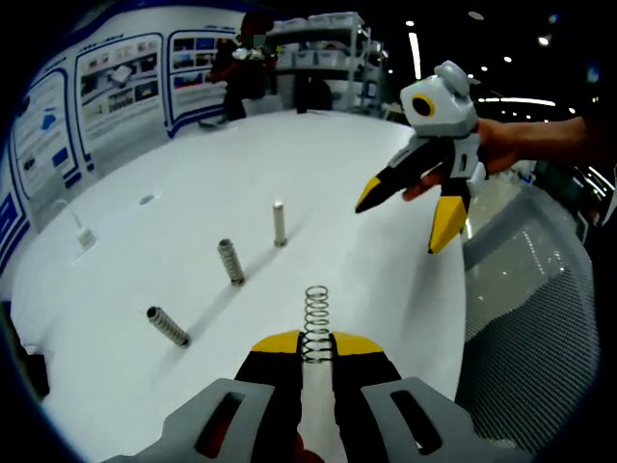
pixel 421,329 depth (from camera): 172 millimetres
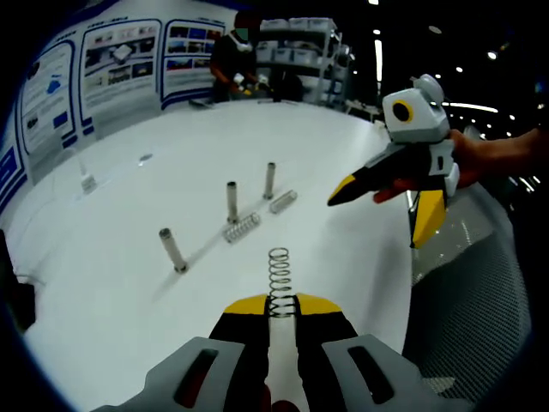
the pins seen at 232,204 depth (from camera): 215 millimetres
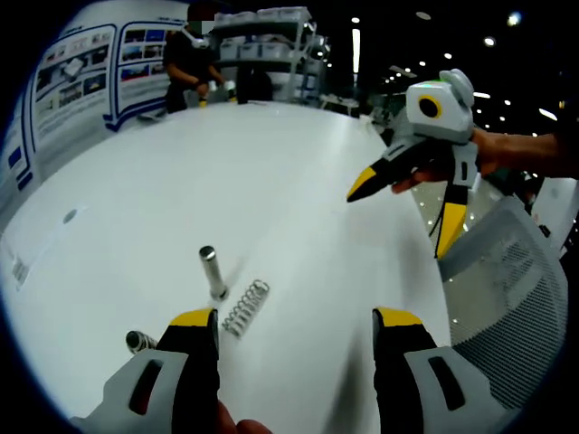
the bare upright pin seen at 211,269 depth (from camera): 121 millimetres
